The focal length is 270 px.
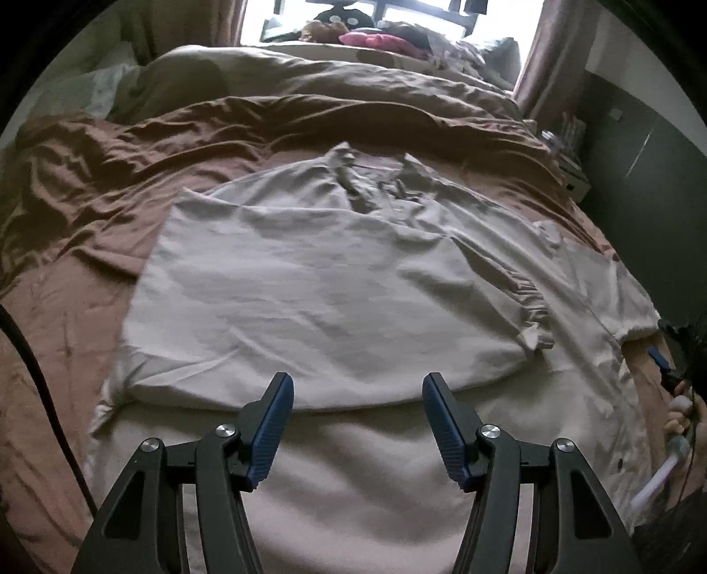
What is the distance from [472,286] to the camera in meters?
0.274

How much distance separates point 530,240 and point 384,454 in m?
0.414

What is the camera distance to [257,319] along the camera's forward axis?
9.31 inches

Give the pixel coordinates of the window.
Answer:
(398, 17)

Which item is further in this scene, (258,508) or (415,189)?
(415,189)

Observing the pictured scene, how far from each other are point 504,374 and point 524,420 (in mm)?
51

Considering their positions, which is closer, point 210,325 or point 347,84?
point 210,325

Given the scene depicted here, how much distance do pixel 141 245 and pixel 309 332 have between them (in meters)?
0.271

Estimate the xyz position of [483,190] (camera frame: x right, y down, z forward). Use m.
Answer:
(0.260, -0.234, 0.471)

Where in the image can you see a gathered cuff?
(533, 317)

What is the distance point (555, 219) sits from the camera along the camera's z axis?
477 mm

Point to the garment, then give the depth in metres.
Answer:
(310, 282), 0.269 metres

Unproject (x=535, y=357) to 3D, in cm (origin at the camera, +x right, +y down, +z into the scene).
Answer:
(20.2, 5.7, 25.3)

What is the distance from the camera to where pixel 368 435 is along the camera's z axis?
0.626 feet

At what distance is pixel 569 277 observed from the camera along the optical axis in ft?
1.158

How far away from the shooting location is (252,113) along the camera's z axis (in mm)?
441

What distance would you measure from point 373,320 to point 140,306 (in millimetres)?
236

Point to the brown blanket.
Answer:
(85,247)

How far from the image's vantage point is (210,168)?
0.386 meters

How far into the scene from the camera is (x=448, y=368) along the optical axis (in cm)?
22.6
